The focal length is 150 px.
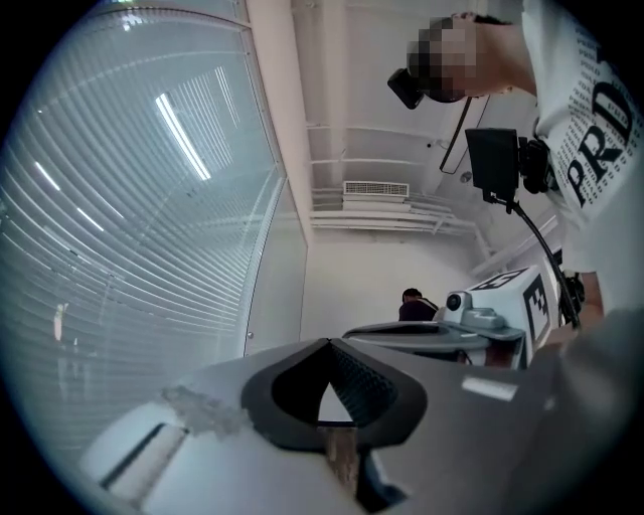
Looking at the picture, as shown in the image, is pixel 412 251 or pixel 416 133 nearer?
pixel 416 133

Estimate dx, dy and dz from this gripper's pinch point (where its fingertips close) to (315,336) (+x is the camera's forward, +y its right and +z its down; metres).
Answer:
(1.480, -0.107, 0.824)

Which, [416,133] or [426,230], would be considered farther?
[426,230]

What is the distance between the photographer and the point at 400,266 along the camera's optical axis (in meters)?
1.937

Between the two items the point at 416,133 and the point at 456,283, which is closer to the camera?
the point at 416,133

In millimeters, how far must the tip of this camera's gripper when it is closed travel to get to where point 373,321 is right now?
1793

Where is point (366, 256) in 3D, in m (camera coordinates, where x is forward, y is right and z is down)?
(1.949, 0.557, -0.018)

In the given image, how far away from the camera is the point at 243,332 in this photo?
531 mm

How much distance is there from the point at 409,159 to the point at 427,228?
1030mm

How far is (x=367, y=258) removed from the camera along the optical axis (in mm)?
1943

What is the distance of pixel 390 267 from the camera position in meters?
1.918

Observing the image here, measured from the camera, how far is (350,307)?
1.712 meters

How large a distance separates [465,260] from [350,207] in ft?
7.269

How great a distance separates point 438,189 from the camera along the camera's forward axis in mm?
1956

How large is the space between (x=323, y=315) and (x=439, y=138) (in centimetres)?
255.3

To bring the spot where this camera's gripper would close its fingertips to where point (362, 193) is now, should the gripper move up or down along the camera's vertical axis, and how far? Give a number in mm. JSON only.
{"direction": "up", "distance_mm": 852}

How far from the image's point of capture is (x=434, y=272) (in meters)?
1.946

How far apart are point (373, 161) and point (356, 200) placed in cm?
56.9

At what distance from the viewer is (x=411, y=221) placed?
195.1 cm

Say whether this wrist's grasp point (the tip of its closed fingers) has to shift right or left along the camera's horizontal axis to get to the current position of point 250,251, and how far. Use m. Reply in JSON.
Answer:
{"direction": "left", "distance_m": 0.331}

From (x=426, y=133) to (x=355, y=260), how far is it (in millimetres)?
1811

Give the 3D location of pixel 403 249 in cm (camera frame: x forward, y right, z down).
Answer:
(202.9, 112.4, -12.0)

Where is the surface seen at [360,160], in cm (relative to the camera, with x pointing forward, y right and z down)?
(168.4, 45.5, -123.0)

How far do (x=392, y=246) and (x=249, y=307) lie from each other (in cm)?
197.0

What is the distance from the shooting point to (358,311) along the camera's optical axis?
66.89 inches
